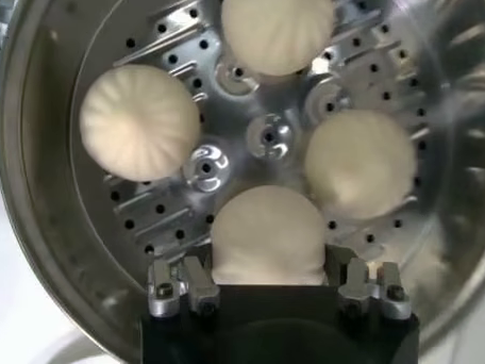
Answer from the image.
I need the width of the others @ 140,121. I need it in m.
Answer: 0.071 m
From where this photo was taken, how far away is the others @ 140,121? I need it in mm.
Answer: 208 mm
